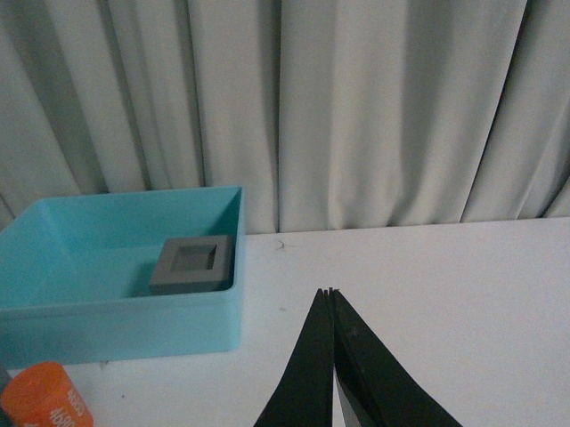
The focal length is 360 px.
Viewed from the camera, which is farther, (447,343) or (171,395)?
(447,343)

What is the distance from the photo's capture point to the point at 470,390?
0.37 metres

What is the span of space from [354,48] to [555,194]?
448 mm

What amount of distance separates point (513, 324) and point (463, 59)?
1.121 ft

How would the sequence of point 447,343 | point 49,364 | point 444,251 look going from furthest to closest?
1. point 444,251
2. point 447,343
3. point 49,364

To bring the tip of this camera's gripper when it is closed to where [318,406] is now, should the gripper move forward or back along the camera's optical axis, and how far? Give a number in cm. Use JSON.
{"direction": "back", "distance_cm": 4.0}

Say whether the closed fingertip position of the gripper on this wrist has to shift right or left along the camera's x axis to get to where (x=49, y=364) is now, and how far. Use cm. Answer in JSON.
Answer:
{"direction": "left", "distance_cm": 21.7}

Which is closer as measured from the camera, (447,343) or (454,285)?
(447,343)

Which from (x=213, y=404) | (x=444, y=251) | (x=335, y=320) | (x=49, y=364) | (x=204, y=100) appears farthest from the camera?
(x=444, y=251)

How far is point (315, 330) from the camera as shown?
0.08 m

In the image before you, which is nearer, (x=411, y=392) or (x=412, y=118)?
(x=411, y=392)

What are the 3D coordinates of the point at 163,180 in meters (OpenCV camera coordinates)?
(-0.189, -0.058, 0.548)

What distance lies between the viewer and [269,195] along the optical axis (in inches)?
22.83

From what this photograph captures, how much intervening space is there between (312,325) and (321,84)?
43.2 cm

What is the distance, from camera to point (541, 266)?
523 mm

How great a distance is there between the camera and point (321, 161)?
533 millimetres

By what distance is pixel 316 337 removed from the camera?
77mm

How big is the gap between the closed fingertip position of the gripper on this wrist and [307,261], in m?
0.46

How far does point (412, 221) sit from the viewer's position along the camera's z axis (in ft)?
2.04

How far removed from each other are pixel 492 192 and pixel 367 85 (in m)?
0.29

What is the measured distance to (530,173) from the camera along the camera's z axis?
0.56 m

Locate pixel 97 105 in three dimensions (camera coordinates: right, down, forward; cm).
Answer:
(-25.0, -14.9, 46.7)

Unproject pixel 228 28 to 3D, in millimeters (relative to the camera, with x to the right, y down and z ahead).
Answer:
(-70, -232, 433)

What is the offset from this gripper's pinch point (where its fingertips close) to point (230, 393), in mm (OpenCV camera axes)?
(-66, 164, 273)

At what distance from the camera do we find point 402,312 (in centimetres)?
46.1

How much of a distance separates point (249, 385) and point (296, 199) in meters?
0.29

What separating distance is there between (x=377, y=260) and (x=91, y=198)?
45.2 centimetres
